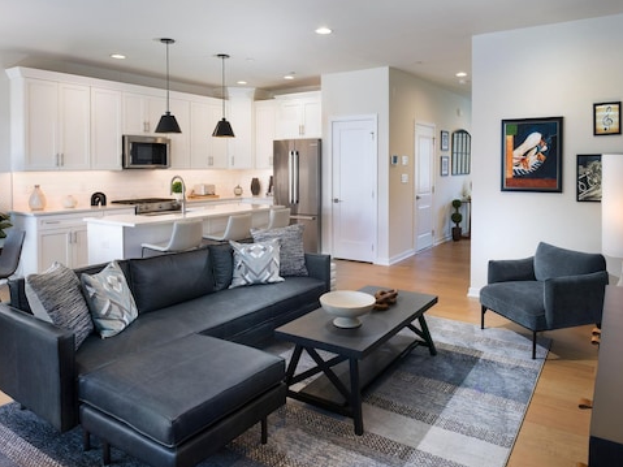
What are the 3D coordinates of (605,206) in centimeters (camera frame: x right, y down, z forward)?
(243, -23, 388)

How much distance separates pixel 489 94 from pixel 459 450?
3.76m

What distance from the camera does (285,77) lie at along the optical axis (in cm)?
735

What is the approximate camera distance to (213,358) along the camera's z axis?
8.13 ft

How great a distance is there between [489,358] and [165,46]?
470cm

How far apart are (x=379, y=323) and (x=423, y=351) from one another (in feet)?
2.87

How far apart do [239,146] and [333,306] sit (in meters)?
5.91

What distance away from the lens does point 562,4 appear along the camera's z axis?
13.2 feet

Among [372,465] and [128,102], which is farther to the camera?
[128,102]

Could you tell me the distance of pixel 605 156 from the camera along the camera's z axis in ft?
12.5

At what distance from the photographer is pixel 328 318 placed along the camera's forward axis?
10.2ft

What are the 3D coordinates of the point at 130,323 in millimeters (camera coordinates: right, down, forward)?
(-1140, 567, 3086)

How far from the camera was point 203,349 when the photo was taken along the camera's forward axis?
2.60m

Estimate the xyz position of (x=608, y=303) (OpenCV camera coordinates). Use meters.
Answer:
(1.59, 0.38, 2.52)

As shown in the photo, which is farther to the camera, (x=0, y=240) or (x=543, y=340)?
(x=0, y=240)

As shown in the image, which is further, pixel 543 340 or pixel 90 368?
pixel 543 340

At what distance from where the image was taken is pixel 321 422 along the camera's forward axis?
2.71 m

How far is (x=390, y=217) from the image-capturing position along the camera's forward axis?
275 inches

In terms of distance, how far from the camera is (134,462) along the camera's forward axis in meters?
2.38

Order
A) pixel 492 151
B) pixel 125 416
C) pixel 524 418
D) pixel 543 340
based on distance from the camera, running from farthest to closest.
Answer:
pixel 492 151, pixel 543 340, pixel 524 418, pixel 125 416

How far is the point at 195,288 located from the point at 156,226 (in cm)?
134

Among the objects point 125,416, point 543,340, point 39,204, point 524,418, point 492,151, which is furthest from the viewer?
point 39,204

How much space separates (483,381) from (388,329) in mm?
836
